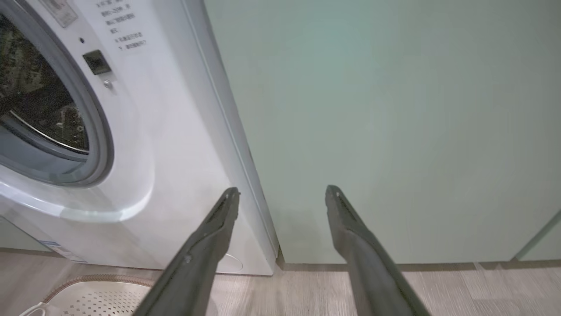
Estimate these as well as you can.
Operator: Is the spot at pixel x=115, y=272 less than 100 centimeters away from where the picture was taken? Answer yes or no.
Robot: Yes
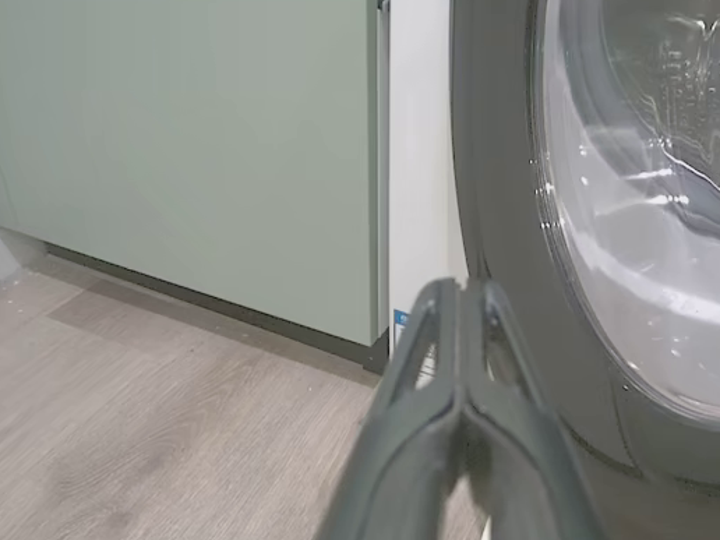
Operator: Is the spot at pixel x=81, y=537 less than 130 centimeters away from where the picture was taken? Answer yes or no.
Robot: Yes
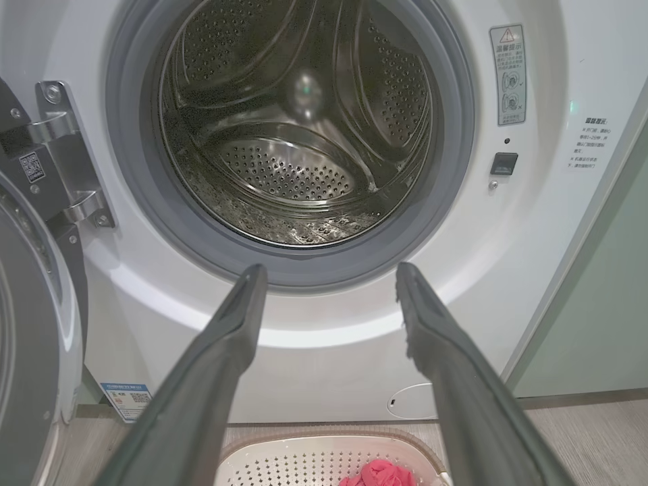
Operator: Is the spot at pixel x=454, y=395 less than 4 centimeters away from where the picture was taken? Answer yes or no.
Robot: No
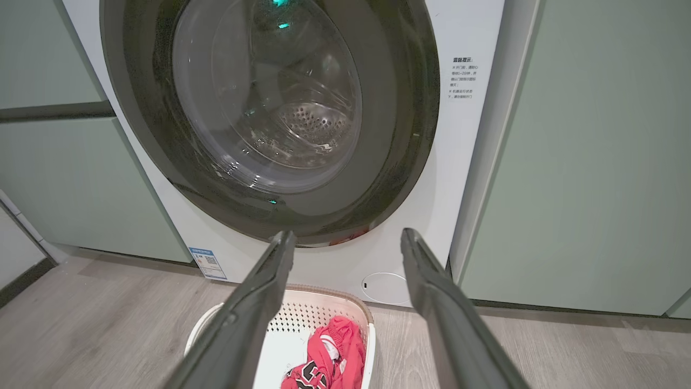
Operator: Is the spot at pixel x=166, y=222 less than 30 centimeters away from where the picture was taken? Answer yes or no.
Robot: No
